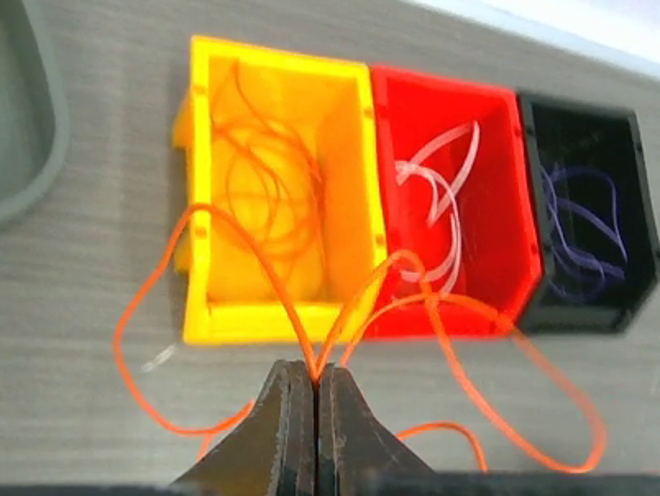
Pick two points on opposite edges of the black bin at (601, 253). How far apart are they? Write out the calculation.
True span ≈ 17.8 cm
Edges: (589, 331), (591, 106)
Apparent span = √((591 - 589)² + (331 - 106)²) = 225 px
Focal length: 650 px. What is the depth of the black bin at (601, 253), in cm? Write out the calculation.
Depth = focal length × true span / apparent span = 650 × 17.8 / 225 = 51.4 cm
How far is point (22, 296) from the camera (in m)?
0.394
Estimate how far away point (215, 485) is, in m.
0.077
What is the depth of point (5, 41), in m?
0.411
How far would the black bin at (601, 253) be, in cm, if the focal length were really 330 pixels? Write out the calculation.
Depth = focal length × true span / apparent span = 330 × 17.8 / 225 = 26.1 cm
